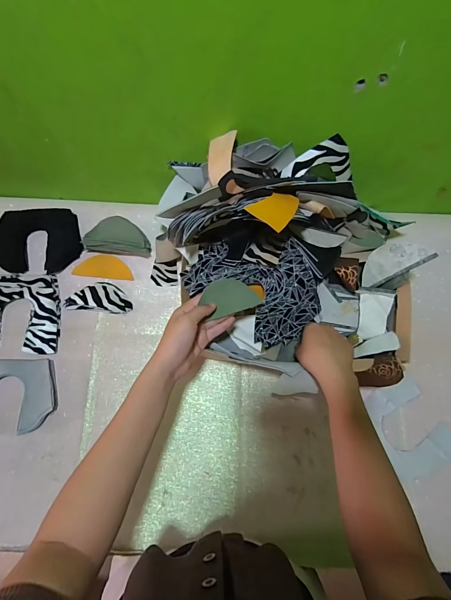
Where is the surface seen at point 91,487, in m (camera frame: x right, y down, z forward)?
(-0.133, 0.187, 0.310)

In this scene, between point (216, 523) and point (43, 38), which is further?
point (216, 523)

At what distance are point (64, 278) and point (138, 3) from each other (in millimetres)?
431

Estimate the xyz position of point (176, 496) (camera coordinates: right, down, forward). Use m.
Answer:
(-0.076, 0.305, 0.482)

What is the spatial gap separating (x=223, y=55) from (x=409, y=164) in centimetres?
34.7

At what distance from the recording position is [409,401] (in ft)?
1.714

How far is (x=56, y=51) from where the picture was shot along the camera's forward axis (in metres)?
0.375

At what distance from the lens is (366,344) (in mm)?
483

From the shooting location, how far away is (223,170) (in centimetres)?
45.5

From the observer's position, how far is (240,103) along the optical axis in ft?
1.494

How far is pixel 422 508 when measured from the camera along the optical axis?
0.483 m

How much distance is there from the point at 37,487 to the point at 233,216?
20.16 inches

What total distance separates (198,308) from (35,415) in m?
0.331

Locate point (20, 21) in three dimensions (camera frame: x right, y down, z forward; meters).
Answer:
(-0.225, -0.306, 0.342)

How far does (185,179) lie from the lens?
56.1cm

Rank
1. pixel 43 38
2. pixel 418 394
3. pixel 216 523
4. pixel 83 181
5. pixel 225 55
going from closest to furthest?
pixel 43 38 → pixel 225 55 → pixel 216 523 → pixel 418 394 → pixel 83 181

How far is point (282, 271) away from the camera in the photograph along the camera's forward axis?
46.4 centimetres

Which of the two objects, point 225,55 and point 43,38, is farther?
point 225,55

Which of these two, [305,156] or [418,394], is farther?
[418,394]

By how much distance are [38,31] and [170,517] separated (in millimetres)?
659

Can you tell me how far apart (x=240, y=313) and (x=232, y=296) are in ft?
0.330

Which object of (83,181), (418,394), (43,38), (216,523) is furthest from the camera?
(83,181)

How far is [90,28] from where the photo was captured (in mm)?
359
